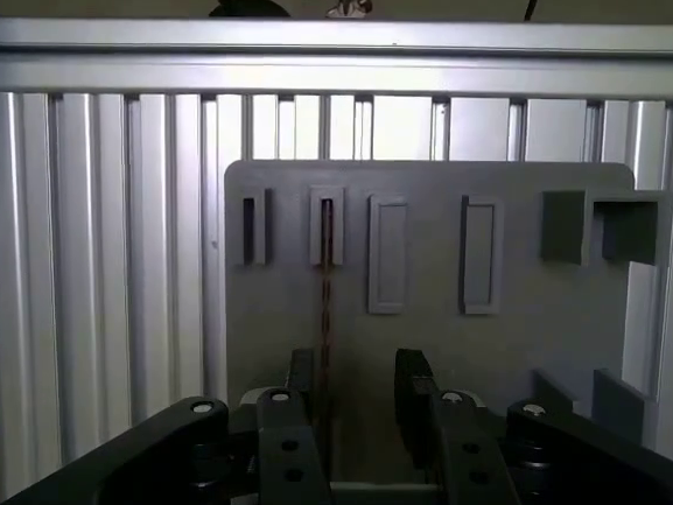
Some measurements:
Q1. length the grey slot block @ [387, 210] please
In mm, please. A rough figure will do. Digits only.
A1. 58

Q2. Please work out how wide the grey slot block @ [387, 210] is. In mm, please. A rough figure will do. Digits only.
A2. 18

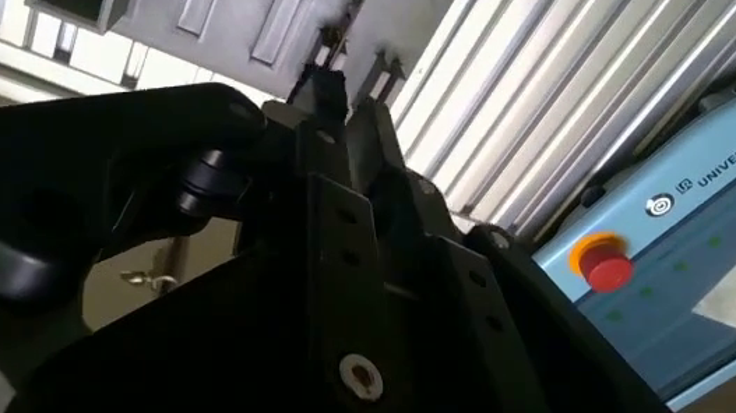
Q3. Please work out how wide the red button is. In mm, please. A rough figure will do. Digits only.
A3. 30

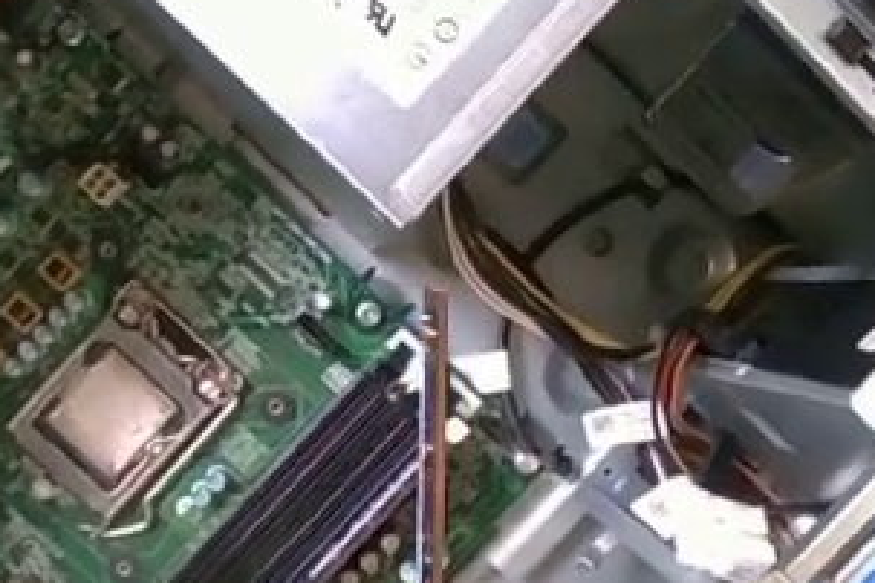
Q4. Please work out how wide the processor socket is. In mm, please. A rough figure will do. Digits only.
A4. 67

